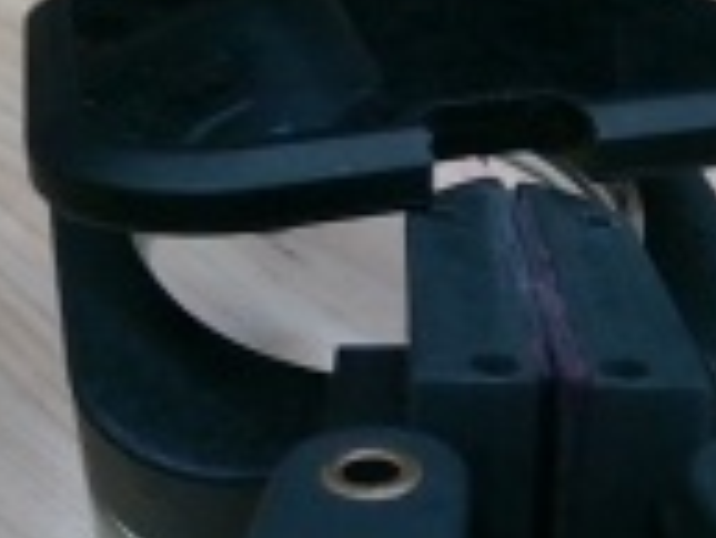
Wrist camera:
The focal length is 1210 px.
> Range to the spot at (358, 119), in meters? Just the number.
0.112
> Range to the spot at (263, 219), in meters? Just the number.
0.112
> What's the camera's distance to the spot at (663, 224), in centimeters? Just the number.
12.7
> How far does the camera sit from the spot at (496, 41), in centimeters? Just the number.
13.1
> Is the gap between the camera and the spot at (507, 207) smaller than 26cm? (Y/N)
Y
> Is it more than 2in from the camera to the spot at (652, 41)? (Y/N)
Y
